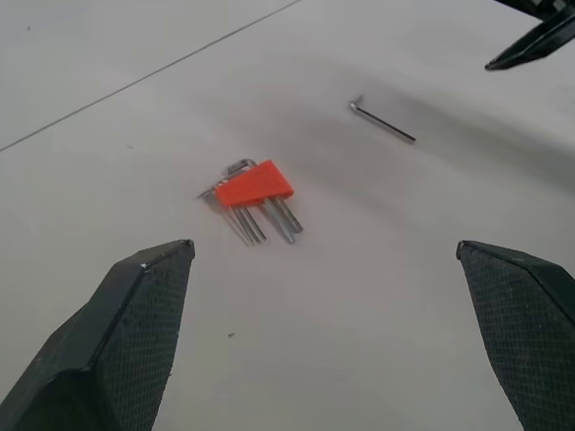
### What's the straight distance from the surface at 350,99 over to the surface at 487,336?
The distance is about 30.6cm.

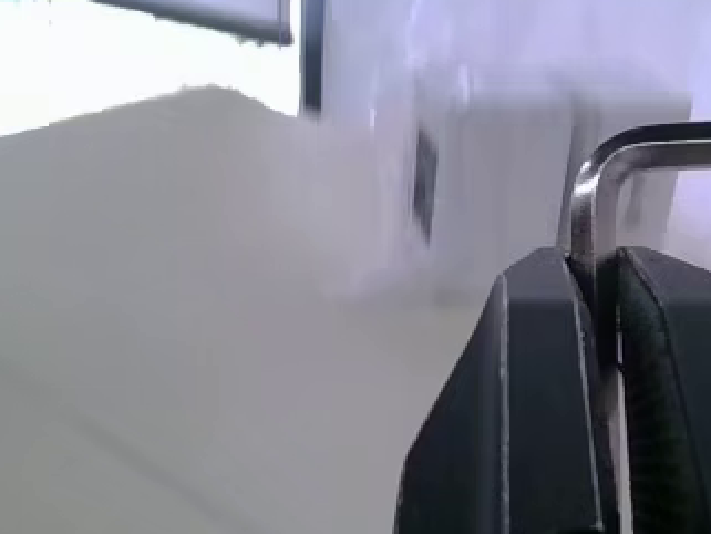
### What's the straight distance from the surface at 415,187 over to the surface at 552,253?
The distance is about 39.6cm.

